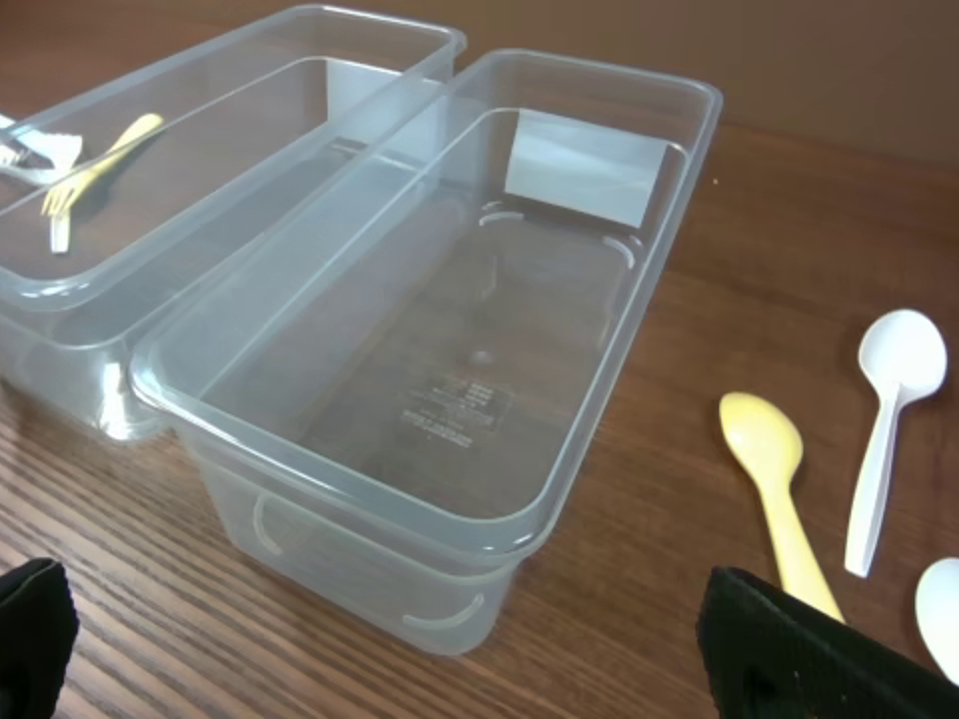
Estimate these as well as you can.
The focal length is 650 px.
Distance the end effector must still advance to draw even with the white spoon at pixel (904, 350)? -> 219 millimetres
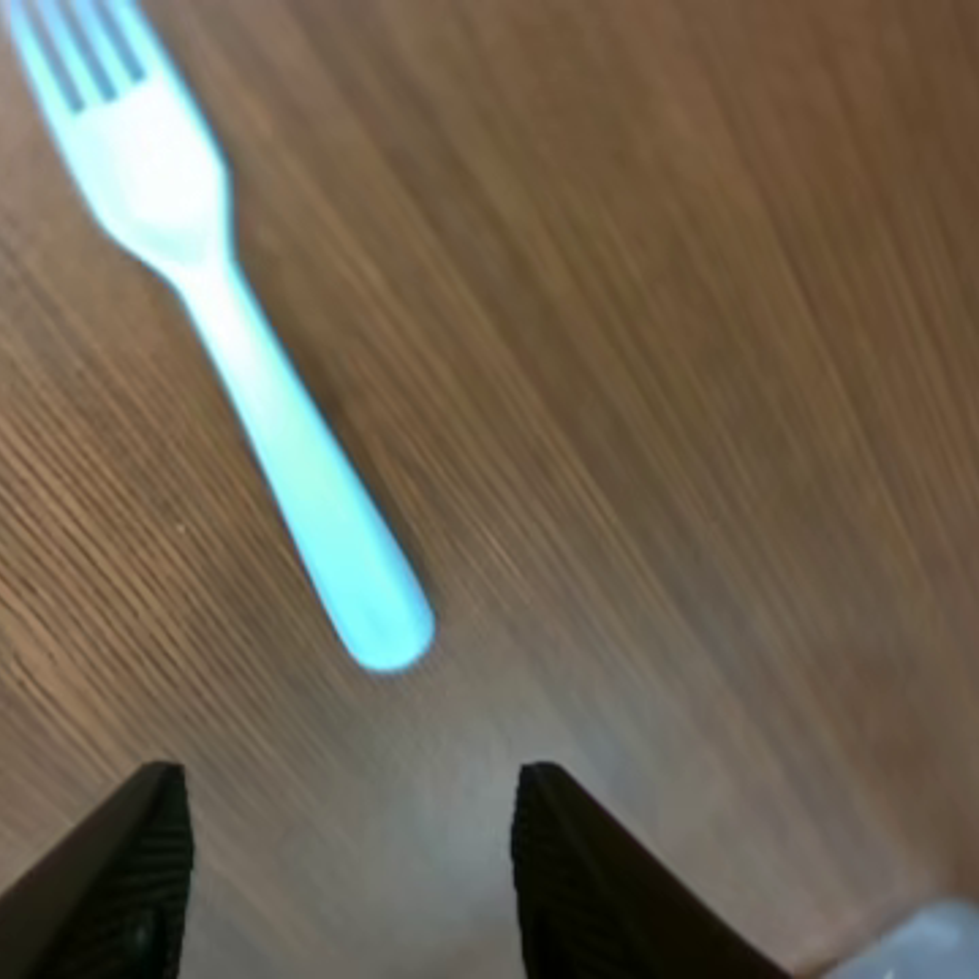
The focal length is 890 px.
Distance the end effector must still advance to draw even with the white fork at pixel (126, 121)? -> 108 millimetres
